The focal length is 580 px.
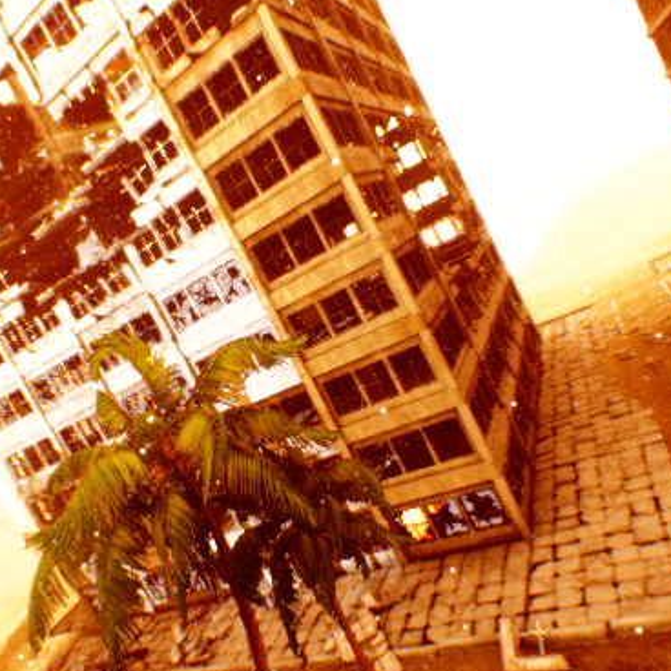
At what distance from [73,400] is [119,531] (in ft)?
62.4

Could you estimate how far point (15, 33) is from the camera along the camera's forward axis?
23.0 m

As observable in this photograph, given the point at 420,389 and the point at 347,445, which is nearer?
the point at 420,389

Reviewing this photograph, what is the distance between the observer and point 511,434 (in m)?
26.2

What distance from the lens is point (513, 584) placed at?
2004 centimetres

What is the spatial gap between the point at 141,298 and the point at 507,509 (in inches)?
670

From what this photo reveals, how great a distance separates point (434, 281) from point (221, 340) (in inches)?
365

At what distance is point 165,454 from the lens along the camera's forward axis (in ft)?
40.1

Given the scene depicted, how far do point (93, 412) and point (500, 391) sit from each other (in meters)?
19.4

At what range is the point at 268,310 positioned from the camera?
22773 mm

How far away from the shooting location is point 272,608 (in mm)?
25325

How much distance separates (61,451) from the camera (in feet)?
94.5

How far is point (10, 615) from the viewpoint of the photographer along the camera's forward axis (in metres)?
41.5

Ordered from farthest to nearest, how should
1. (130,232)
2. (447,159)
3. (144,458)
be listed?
(447,159)
(130,232)
(144,458)

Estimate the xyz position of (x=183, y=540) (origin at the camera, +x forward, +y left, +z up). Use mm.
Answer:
(9818, 2700, -3616)

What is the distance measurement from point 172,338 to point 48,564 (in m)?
15.2

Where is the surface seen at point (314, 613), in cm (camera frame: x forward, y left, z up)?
(2348, 96, -1144)

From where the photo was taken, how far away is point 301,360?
23.0 metres

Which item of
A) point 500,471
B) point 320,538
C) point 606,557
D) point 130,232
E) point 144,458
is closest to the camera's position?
point 144,458

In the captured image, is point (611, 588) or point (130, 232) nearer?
point (611, 588)

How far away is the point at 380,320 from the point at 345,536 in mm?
10935

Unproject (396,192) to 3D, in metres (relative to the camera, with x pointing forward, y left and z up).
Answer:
(25.09, -2.35, 5.87)
